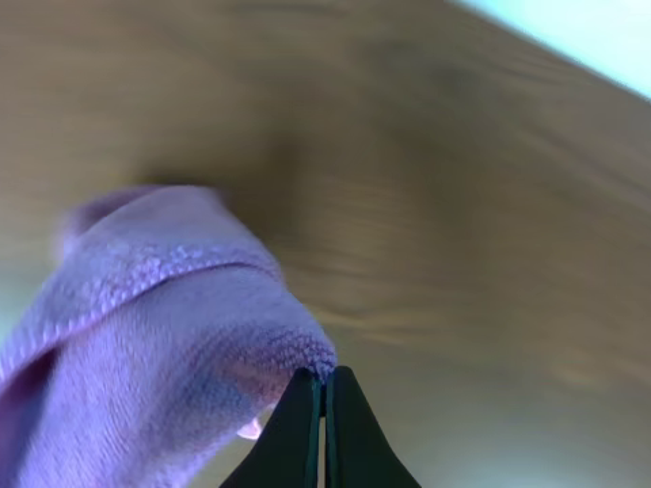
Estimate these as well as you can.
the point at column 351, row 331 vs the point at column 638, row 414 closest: The point at column 351, row 331.
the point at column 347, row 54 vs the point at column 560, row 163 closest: The point at column 347, row 54.
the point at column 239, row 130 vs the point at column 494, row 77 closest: The point at column 239, row 130.
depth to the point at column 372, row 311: 0.407 meters.
